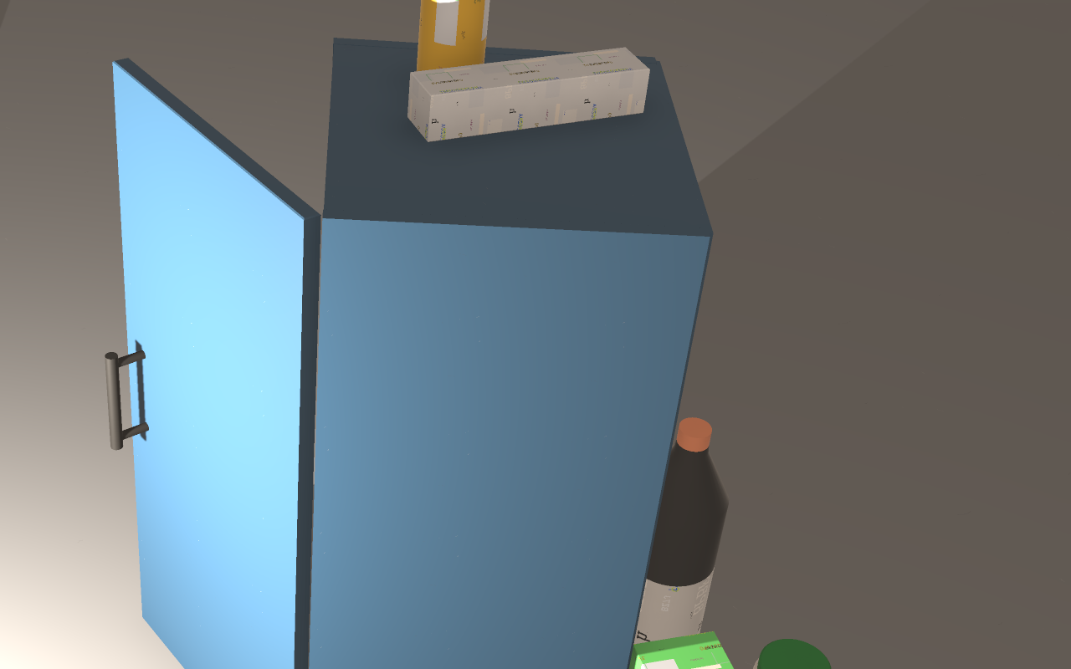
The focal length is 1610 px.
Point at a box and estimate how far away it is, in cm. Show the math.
Location: (526, 93)
Edges: (408, 108), (647, 80)
Size in the image = sqrt((647 - 408)^2 + (108 - 80)^2) = 241 px
Real size ≈ 19.2 cm
Distance = focal length * real size / size in the image = 1610 * 19.2 / 241 = 128.3 cm
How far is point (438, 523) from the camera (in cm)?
127.8
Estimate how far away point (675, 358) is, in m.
1.200
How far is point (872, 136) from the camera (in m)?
2.661
